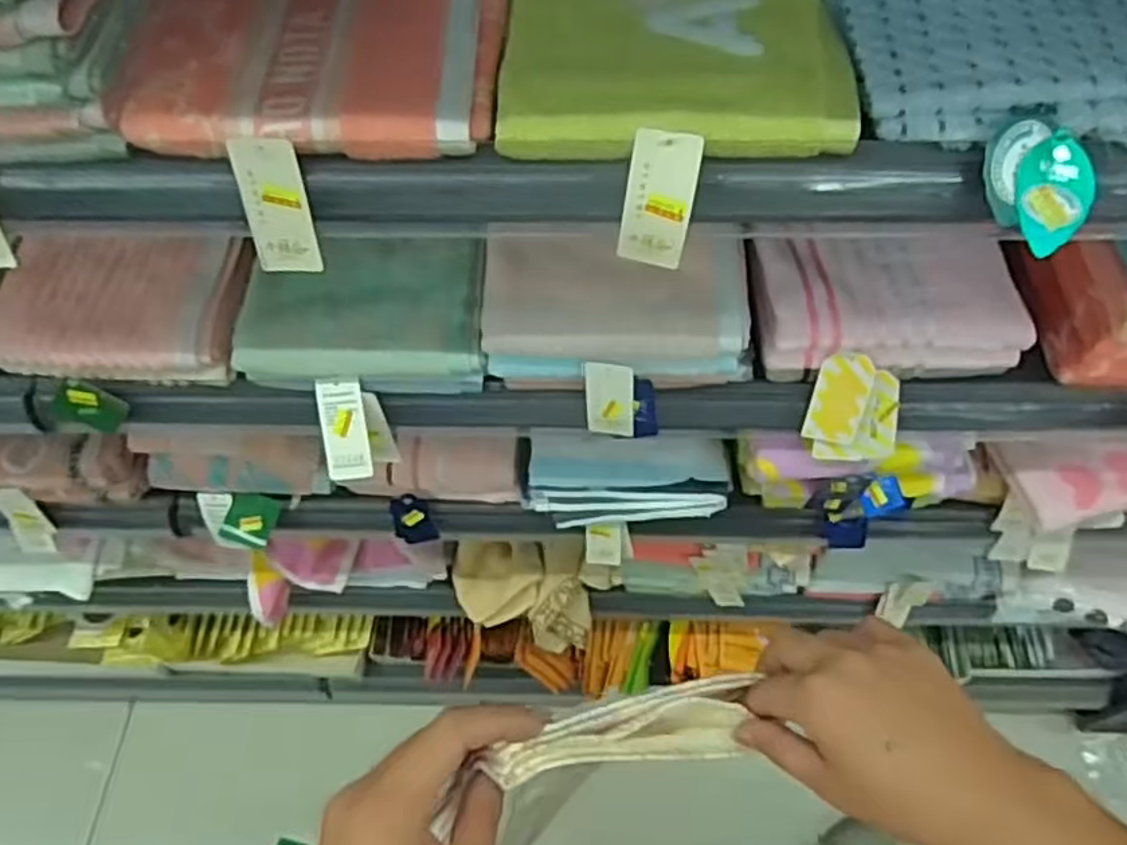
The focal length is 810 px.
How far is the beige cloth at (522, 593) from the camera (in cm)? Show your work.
Edge pixels: (455, 594), (589, 594)
True size ≈ 18.0 cm
Size in pixels = 589 − 455 = 134 px
Depth = focal length × true size ÷ size in pixels = 810 × 18.0 ÷ 134 = 108.8 cm
